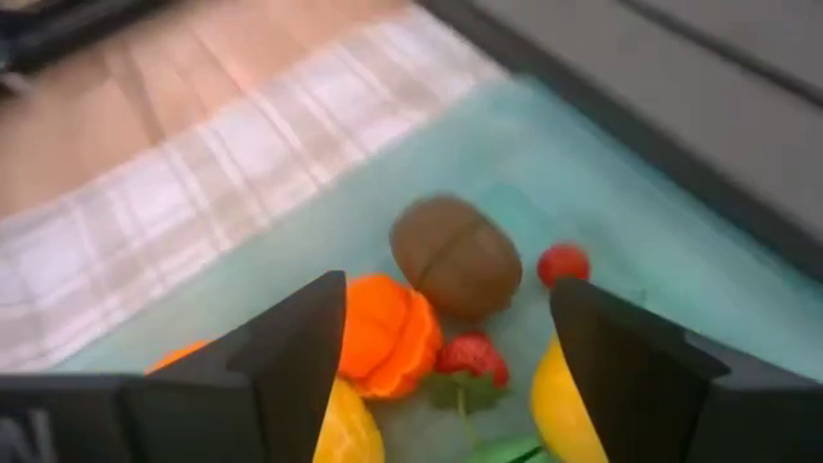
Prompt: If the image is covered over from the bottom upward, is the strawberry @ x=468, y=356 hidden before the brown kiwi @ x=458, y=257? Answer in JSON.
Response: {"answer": "yes"}

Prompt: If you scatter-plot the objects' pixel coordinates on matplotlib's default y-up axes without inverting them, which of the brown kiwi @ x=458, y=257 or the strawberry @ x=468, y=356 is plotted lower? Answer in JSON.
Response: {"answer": "the brown kiwi"}

